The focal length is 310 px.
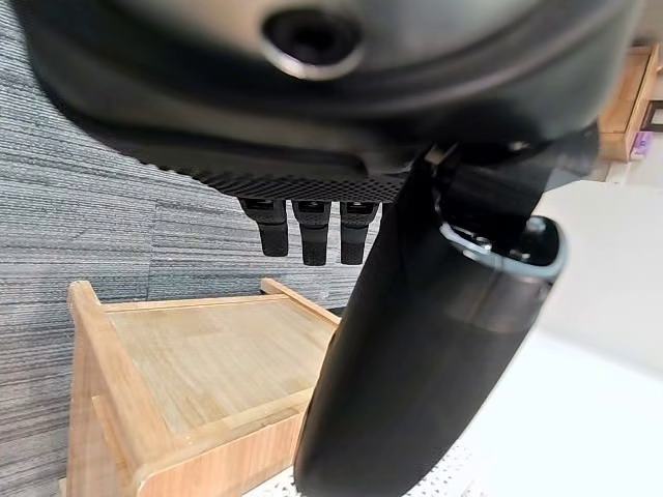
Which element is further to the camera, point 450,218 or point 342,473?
point 342,473

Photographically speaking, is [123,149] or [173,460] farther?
[173,460]

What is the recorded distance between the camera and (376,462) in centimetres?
8.3

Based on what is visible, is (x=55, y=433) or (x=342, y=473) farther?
(x=55, y=433)

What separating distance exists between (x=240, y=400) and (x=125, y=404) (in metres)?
0.101

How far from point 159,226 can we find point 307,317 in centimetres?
32.3

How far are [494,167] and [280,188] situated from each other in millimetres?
69

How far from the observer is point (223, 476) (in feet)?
0.901

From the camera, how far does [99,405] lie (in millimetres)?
309

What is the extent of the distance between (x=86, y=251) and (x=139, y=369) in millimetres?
299

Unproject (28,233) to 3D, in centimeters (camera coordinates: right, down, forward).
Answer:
(-47.5, -4.0, 46.5)

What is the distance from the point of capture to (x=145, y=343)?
394 millimetres

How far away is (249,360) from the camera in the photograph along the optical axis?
0.398m

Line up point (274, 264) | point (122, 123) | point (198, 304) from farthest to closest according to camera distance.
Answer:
point (274, 264), point (198, 304), point (122, 123)

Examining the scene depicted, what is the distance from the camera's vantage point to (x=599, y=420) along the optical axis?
0.611 metres

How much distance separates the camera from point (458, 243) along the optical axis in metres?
0.061

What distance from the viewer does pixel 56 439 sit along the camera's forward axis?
56.8cm

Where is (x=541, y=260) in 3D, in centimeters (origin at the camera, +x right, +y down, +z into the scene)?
(3.9, 0.0, 6.4)

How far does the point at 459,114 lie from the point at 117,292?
0.678m

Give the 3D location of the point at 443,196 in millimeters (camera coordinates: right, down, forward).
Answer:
(20, -13, 63)

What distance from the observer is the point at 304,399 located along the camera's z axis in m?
0.349

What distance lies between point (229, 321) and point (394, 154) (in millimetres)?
476

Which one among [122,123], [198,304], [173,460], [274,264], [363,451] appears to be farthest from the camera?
[274,264]
